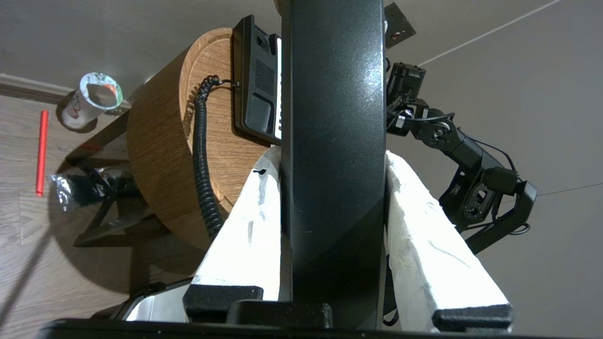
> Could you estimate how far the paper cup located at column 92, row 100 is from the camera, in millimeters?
Its depth is about 741 millimeters.
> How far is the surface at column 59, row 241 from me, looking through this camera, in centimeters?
That's 73.9 centimeters.
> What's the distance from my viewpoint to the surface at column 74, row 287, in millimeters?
That's 738 millimeters.
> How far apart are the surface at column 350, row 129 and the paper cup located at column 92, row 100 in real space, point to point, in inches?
33.8 inches or so.
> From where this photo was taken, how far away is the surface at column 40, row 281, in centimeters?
It's roughly 69.1 centimeters from the lens.
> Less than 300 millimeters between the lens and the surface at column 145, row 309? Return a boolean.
False
